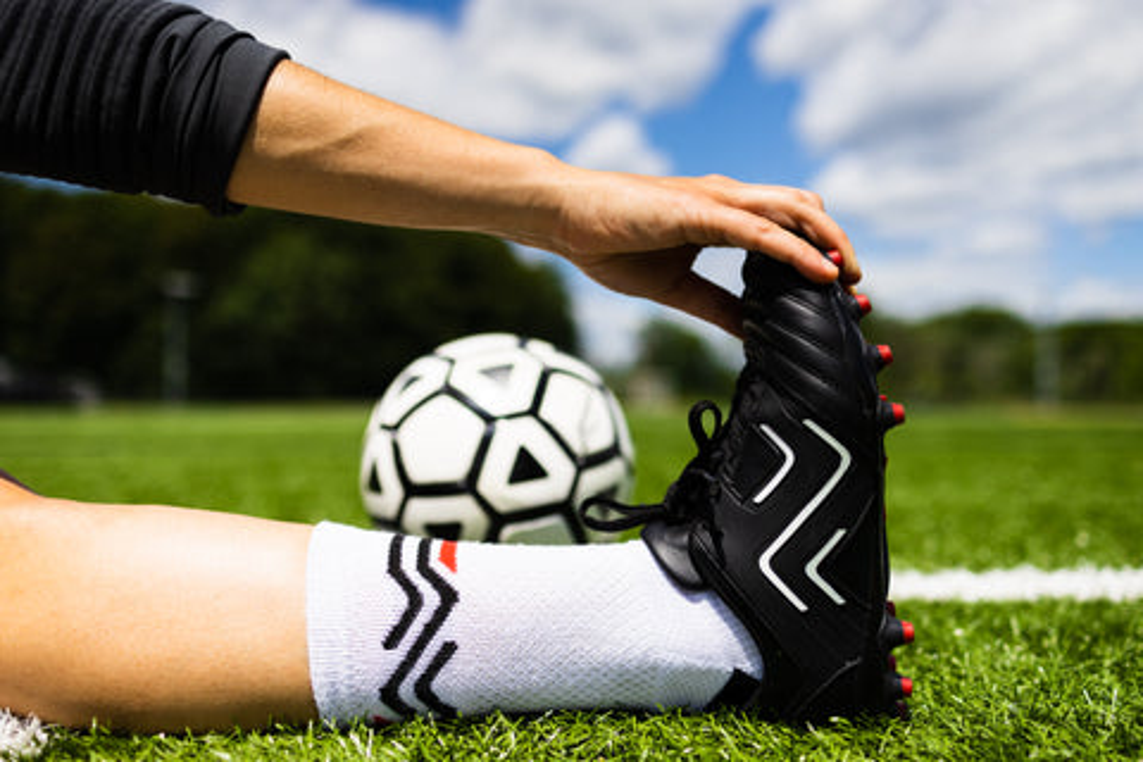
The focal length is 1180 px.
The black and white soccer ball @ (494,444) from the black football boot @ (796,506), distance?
40.0 centimetres
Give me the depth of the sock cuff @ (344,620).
64.0 centimetres
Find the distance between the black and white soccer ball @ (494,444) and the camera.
101.2 centimetres
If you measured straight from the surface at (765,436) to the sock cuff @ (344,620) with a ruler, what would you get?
25.9 centimetres
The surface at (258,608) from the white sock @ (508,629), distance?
13.6 centimetres
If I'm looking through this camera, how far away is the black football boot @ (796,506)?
66.1 centimetres
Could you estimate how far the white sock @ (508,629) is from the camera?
64.5 centimetres
